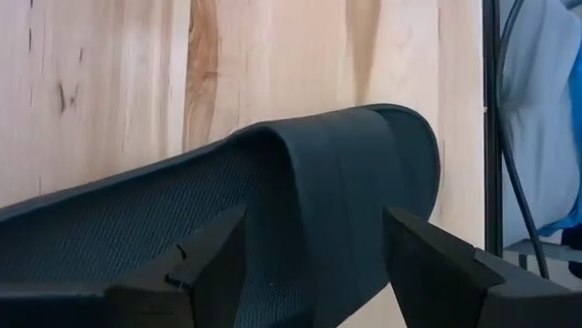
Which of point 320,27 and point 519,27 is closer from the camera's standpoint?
point 320,27

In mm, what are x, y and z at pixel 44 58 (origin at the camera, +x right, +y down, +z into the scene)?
(-120, -51, 160)

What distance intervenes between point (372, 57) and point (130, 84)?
0.169 meters

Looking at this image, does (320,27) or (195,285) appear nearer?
(195,285)

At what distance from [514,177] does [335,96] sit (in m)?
0.195

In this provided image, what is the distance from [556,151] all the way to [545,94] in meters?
0.108

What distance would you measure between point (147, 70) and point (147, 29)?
2.3 centimetres

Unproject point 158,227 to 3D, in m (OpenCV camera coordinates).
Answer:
(-0.063, 0.030, 0.158)

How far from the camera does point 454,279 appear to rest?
0.064 meters

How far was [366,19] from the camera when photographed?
0.249 metres

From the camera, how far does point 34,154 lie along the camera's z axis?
0.157m

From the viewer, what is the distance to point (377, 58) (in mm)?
252

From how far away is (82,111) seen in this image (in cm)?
16.6

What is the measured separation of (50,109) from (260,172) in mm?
107

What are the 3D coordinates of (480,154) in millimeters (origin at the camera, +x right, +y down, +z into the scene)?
(174, -8, 303)

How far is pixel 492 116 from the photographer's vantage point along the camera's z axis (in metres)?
0.307

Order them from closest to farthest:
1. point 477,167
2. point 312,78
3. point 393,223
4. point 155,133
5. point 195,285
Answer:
1. point 195,285
2. point 393,223
3. point 155,133
4. point 312,78
5. point 477,167

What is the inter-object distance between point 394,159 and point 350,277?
7.1 centimetres

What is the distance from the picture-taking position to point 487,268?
6.3 cm

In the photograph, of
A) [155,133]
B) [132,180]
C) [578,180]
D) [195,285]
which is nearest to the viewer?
[195,285]

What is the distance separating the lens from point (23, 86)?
15.6 cm

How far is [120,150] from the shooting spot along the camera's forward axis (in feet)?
0.569

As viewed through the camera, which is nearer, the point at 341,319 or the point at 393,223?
the point at 393,223
